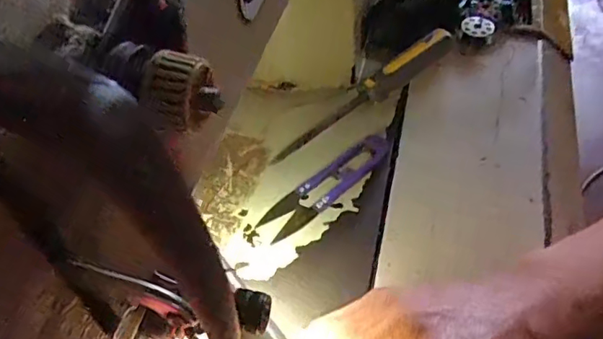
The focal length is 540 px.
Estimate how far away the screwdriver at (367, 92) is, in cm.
38.0
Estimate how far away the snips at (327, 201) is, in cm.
34.1
